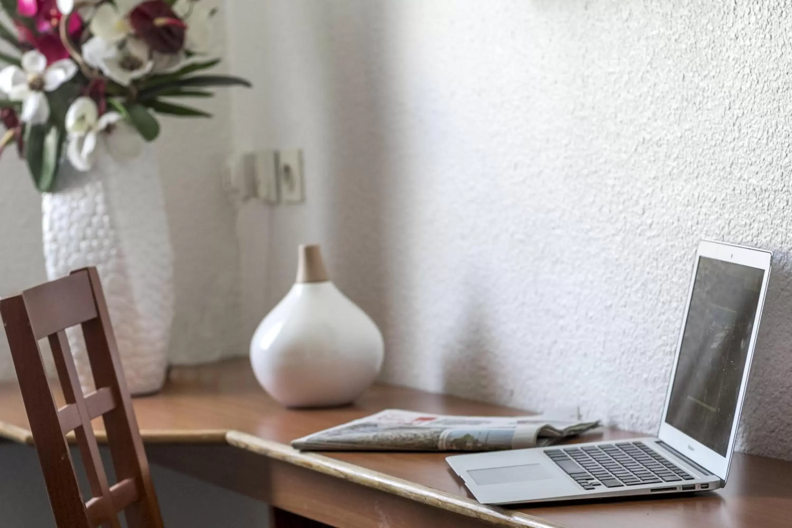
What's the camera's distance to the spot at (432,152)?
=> From the look of it, the spot at (432,152) is 1.78 meters from the camera.
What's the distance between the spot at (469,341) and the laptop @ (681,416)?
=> The distance separating the spot at (469,341) and the laptop @ (681,416) is roughly 0.40 meters.
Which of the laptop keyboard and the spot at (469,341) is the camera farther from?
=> Comparing the spot at (469,341) and the laptop keyboard, the more distant object is the spot at (469,341).
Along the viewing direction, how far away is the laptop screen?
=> The distance from the camera to the laptop screen is 1.36 meters.
